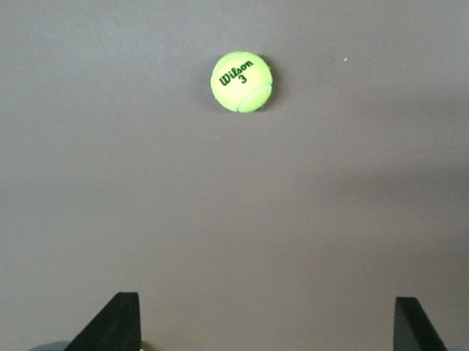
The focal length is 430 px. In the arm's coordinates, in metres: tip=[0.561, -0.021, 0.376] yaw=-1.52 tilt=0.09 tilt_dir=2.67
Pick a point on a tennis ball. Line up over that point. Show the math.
Tennis ball: at (240, 80)
Spot straight below the gripper: (300, 157)
Error right in the image ~ -0.060 m
Error up in the image ~ 0.095 m
Image right, in the arm's axes = (cos(yaw), sin(yaw)) = (cos(-1.52), sin(-1.52)) = (0.051, -0.999)
Image up, in the arm's axes = (-sin(yaw), cos(yaw)) = (0.999, 0.051)
Move = error right * image right + error up * image up = -0.060 * (0.051, -0.999) + 0.095 * (0.999, 0.051) = (0.092, 0.065) m
Goal = tip + move = (0.561, -0.021) + (0.092, 0.065) = (0.653, 0.044) m
Length of the move = sqrt(0.092**2 + 0.065**2) = 0.113 m
Lined up before moving (within 0.02 m)? 0.113 >= 0.02, so no
